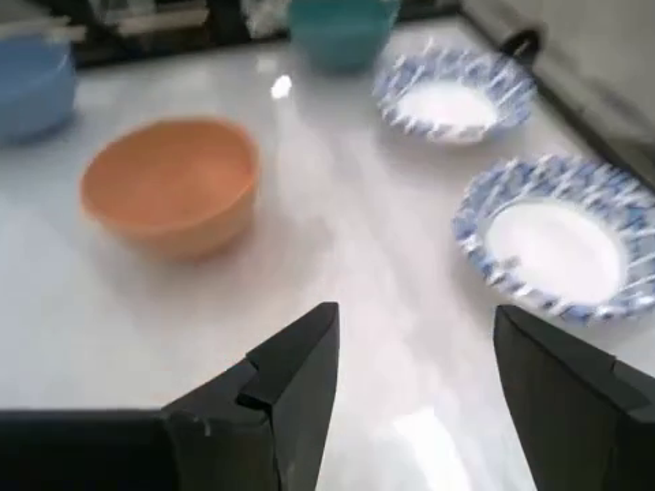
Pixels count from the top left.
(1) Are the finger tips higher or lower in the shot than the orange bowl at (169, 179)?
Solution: lower
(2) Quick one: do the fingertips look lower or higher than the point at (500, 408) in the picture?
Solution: higher
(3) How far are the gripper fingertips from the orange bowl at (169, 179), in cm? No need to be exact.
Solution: approx 39 cm
